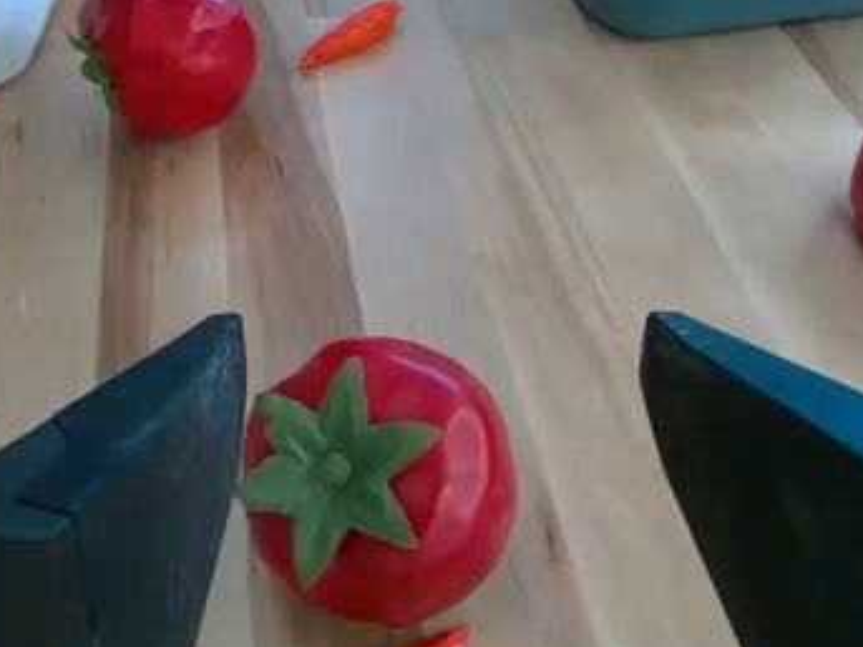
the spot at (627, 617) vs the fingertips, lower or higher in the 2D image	lower
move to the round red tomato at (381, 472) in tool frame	0.01 m to the left; 0.06 m down; 0.05 m forward
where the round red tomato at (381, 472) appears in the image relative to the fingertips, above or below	below
